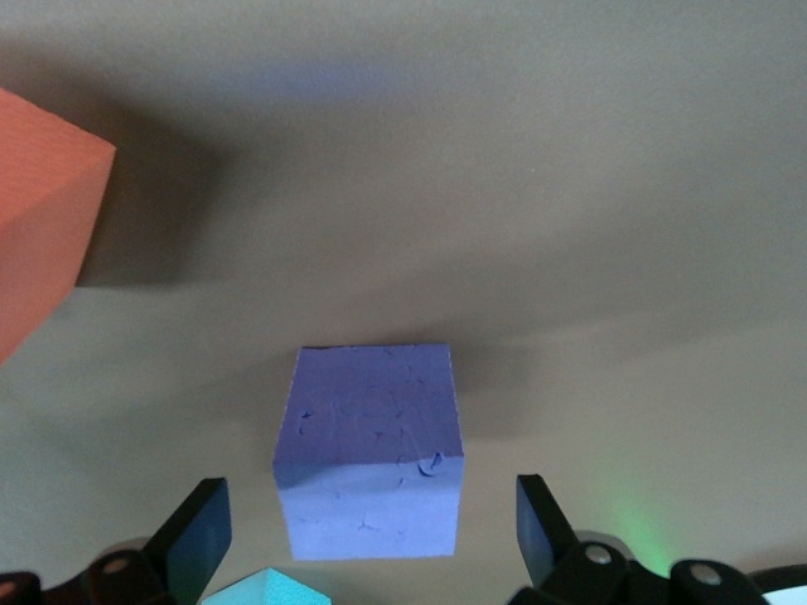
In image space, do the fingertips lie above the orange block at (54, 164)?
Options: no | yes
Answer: no
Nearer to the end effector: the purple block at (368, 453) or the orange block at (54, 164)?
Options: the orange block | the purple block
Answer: the purple block
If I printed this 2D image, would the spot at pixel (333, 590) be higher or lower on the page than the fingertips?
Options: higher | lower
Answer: lower
